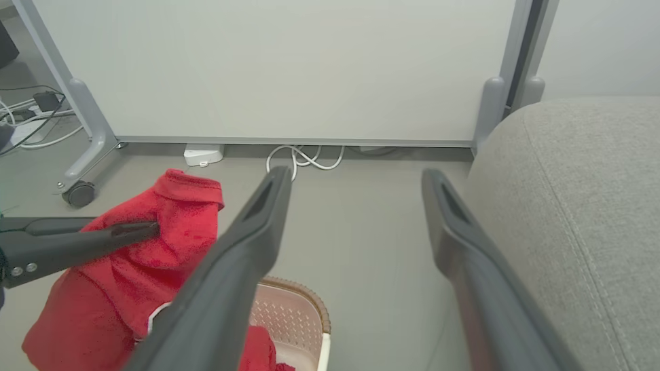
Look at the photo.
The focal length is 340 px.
distance from camera to the castor in m? Use a full sentence.
Seen from the camera, the castor lies at a depth of 0.804 m.
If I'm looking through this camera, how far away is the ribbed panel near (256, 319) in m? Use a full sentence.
This photo doesn't show any ribbed panel.
Tell me which of the spot at pixel (503, 55) and the spot at pixel (147, 108) sits nearer to the lens. Use a full sentence.
Of the spot at pixel (503, 55) and the spot at pixel (147, 108), the camera is closer to the spot at pixel (503, 55).
Less than 1 m from the camera: is that where the pale panel near (268, 21) is? True or false?
true
Find the real distance, not the image one, between the spot at pixel (453, 255) and the spot at pixel (161, 41). I need it in m. Use a full sentence.
The vector from the spot at pixel (453, 255) to the spot at pixel (161, 41) has a length of 0.784 m.
